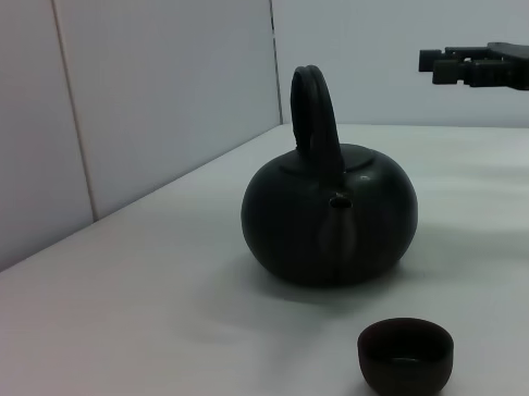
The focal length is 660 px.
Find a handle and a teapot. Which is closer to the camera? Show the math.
Handle: pixel (310, 98), depth ≈ 44.5 cm
Teapot: pixel (330, 209), depth ≈ 39.3 cm
Compare the depths: 39.3 < 44.5
Answer: teapot
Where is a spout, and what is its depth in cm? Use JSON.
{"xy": [336, 233], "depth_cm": 41.9}
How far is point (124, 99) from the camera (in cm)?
68.5
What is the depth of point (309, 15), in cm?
92.9
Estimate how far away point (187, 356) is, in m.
0.414
